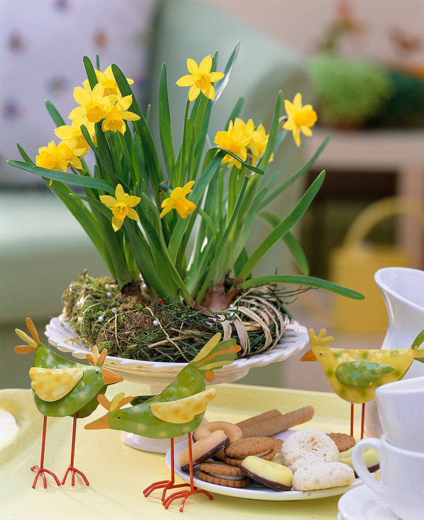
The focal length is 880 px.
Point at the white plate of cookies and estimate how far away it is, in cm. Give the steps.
Pixel: (267, 459)
Edges: (167, 453), (351, 467)
Size in pixels = sqrt((351 - 167)^2 + (467 - 453)^2) = 185 px
Actual size: about 19.0 cm
Depth = focal length * actual size / size in pixels = 880 * 19.0 / 185 = 90.4 cm
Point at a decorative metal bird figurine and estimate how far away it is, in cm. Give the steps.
Pixel: (172, 410)
Edges: (143, 492), (220, 334)
Size in pixels = sqrt((220 - 143)^2 + (492 - 334)^2) = 176 px
Actual size: about 17.3 cm
Depth = focal length * actual size / size in pixels = 880 * 17.3 / 176 = 86.5 cm
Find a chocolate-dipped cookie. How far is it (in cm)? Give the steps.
Pixel: (204, 448)
Edges: (179, 463), (226, 435)
Size in pixels = sqrt((226 - 179)^2 + (463 - 435)^2) = 55 px
Actual size: about 5.7 cm
Depth = focal length * actual size / size in pixels = 880 * 5.7 / 55 = 91.2 cm
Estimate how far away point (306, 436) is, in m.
0.938
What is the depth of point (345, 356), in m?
0.963
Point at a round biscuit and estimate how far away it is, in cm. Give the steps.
Pixel: (322, 476)
Edges: (292, 479), (353, 472)
Size in pixels = sqrt((353 - 292)^2 + (479 - 472)^2) = 61 px
Actual size: about 6.1 cm
Depth = focal length * actual size / size in pixels = 880 * 6.1 / 61 = 88.0 cm
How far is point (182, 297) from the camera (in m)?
1.052
